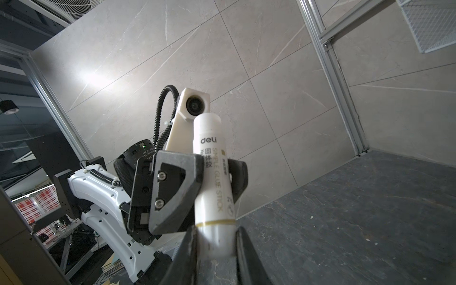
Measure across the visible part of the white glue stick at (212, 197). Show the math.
Real span ≈ 8.6 cm
Endpoints: (205, 113), (218, 257)
Apparent span = √((218 - 205)² + (257 - 113)²) = 145 px
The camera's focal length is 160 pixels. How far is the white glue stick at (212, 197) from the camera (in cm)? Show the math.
Depth = focal length · real span / apparent span = 160 · 8.6 / 145 = 9.5 cm
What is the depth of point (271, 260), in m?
0.405
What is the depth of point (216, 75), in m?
0.640
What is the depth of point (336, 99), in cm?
63.2
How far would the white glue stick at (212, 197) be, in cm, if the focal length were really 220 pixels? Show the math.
Depth = focal length · real span / apparent span = 220 · 8.6 / 145 = 13.0 cm
